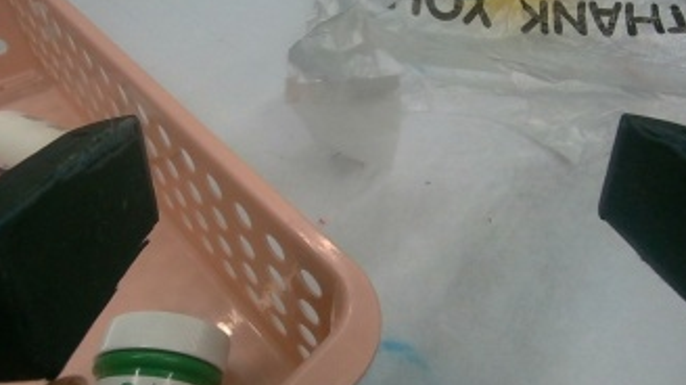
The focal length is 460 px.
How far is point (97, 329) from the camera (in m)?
0.174
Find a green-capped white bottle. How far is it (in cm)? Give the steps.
Pixel: (157, 365)
Edges: (95, 359), (226, 359)
Apparent size = 226 − 95 = 131 px
True size ≈ 3.8 cm
Distance from the camera = focal length × true size / apparent size = 460 × 3.8 / 131 = 13.3 cm
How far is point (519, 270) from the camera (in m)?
0.205
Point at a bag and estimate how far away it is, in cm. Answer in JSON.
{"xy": [559, 24], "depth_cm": 34.8}
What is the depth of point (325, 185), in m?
0.233
